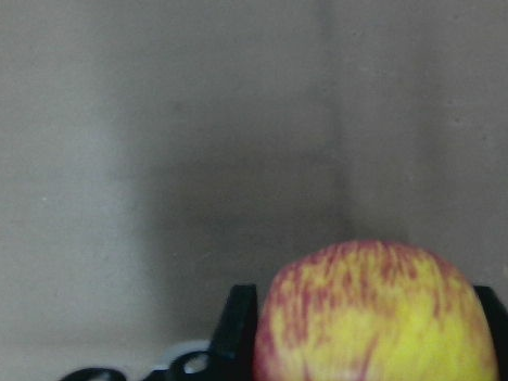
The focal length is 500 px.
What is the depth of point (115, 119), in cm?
16.4
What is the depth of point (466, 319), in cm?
11.0
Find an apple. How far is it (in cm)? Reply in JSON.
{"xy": [369, 324], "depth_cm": 10.6}
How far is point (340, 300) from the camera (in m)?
0.112
